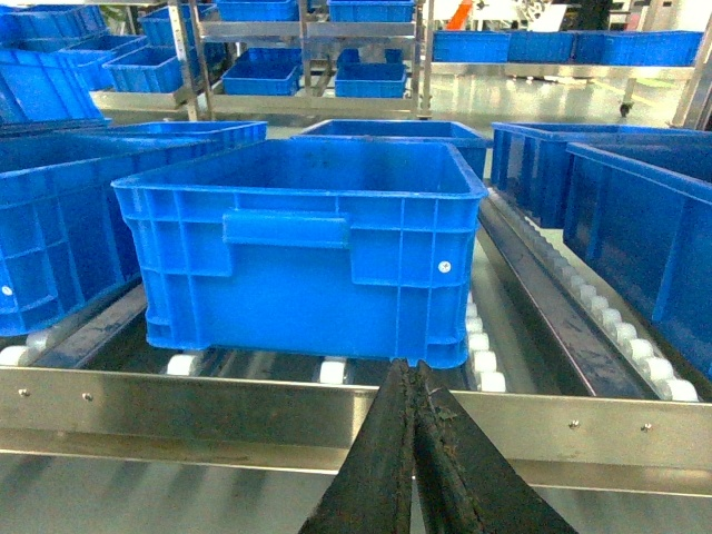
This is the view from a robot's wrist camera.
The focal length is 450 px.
Compare pixel (664, 376) with pixel (542, 175): which one is closer to the camera?
(1) pixel (542, 175)
(2) pixel (664, 376)
(2) pixel (664, 376)
hey which is further back, pixel (394, 367) or pixel (510, 166)
(1) pixel (394, 367)
(2) pixel (510, 166)
(2) pixel (510, 166)
Which is closer: pixel (42, 441), pixel (394, 155)?
(1) pixel (394, 155)
(2) pixel (42, 441)
(2) pixel (42, 441)
please estimate depth for pixel (333, 201)
(1) 14.1 inches
(2) 9.0 inches
(1) 14.1 inches
